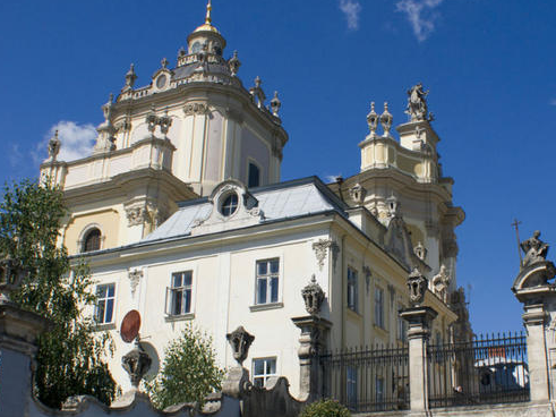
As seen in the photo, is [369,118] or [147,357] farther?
[369,118]

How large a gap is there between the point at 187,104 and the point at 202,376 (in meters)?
26.3

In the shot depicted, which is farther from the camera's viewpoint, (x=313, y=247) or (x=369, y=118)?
(x=369, y=118)

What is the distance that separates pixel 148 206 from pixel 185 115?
9.14m

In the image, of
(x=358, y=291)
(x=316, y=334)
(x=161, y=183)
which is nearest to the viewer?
(x=316, y=334)

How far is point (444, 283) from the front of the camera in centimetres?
4432

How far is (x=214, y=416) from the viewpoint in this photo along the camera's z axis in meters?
20.8

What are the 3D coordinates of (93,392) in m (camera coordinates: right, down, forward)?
(-5.37, 5.40, 21.75)

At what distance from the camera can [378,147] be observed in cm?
5091

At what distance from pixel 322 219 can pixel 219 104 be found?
20.6m

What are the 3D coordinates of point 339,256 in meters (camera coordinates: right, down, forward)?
(2.60, 2.04, 30.67)

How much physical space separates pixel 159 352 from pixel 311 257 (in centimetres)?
811

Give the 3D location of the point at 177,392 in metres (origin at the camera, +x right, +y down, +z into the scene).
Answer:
(-3.55, 6.53, 26.00)

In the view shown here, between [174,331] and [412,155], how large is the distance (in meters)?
26.4

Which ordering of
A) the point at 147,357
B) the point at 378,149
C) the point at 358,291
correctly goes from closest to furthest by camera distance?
the point at 147,357, the point at 358,291, the point at 378,149

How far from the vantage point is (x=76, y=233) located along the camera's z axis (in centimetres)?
4496

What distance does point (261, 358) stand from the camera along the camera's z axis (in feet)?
97.9

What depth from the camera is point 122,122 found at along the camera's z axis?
51.9 m

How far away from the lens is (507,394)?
23.5 meters

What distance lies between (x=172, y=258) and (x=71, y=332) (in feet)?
38.5

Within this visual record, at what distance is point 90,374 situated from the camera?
2185 centimetres

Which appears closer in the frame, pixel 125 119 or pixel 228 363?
pixel 228 363

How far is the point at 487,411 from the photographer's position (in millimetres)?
22002
